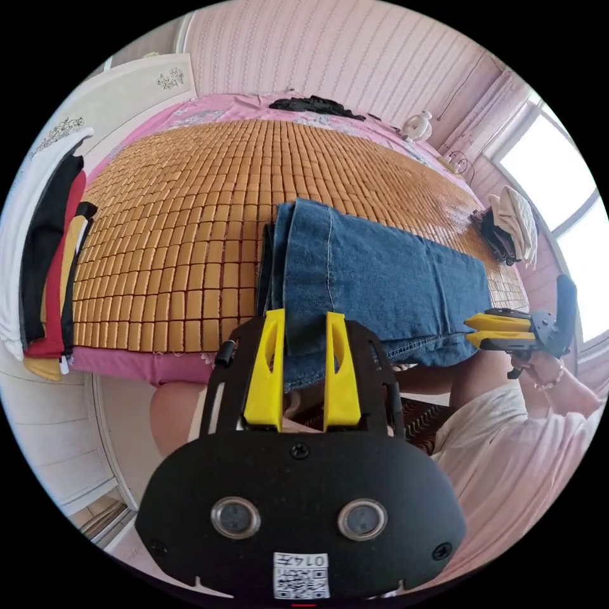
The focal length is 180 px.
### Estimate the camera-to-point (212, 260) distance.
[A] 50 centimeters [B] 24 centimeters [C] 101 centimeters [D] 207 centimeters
[B]

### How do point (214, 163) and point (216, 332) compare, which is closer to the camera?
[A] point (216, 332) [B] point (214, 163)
[A]

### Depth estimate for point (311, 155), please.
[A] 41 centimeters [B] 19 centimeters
[A]

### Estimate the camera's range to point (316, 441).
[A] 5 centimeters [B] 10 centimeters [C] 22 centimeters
[A]

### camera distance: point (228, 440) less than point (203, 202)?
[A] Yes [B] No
[A]

